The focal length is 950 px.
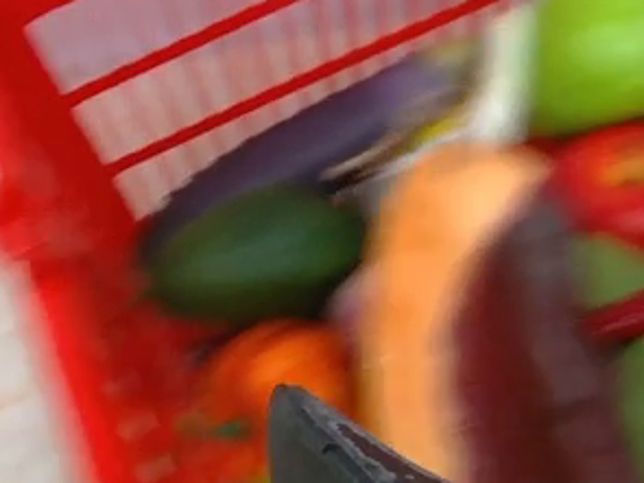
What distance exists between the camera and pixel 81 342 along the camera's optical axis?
0.870ft

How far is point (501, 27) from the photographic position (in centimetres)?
45.3

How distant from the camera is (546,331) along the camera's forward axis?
0.30m

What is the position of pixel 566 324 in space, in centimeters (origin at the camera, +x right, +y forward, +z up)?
(6.9, 30.4, -2.5)

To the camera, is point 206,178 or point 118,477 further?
point 206,178

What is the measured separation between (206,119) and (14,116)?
134 millimetres

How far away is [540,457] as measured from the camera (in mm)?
301

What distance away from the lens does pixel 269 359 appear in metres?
0.40

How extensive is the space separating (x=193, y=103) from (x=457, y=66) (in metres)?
0.12

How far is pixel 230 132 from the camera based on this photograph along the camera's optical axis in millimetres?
462

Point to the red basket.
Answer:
(75, 180)

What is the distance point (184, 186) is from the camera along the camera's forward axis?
1.496ft

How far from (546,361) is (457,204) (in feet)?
0.18

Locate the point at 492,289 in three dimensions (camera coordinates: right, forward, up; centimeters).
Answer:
(4.9, 31.0, -1.5)

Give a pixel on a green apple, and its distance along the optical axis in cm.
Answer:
(631, 38), 41.8 cm

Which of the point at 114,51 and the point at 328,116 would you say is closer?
the point at 114,51

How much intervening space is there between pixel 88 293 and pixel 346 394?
142 mm

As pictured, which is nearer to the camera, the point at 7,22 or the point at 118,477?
the point at 118,477

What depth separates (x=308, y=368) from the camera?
15.61 inches
